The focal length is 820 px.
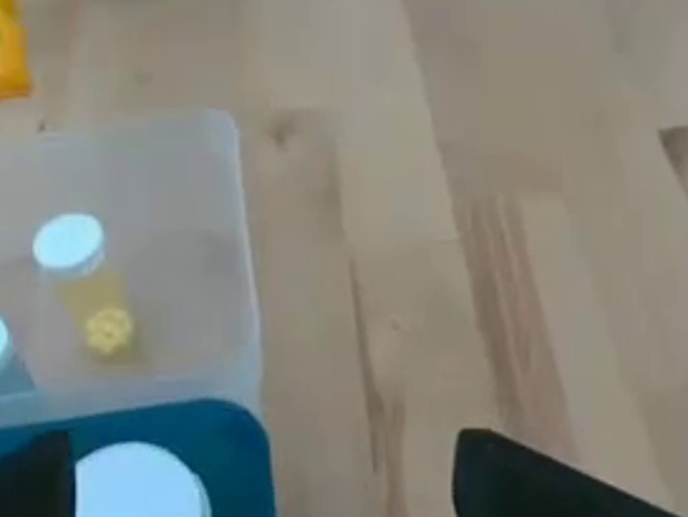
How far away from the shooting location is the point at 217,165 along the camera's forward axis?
0.33 m

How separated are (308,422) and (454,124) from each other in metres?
0.17

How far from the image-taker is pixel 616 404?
0.31 m

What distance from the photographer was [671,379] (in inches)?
12.32

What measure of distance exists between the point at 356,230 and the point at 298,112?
86mm

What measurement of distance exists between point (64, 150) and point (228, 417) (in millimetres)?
145

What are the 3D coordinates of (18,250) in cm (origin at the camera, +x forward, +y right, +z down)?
(34.9, -14.6, -0.4)

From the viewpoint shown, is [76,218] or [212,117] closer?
[76,218]

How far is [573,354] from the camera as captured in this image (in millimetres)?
320

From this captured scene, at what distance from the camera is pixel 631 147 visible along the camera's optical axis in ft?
1.28

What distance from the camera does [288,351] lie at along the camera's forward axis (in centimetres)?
32.6

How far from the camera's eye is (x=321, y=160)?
0.40 meters

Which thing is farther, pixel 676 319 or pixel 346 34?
pixel 346 34

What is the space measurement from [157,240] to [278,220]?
0.06m

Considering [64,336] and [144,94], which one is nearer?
[64,336]

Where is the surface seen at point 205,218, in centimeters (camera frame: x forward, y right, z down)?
(36.2, -6.2, -1.8)

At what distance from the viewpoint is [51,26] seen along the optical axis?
0.49m

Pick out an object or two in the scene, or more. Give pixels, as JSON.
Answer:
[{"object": "clear bin", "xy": [202, 195]}]
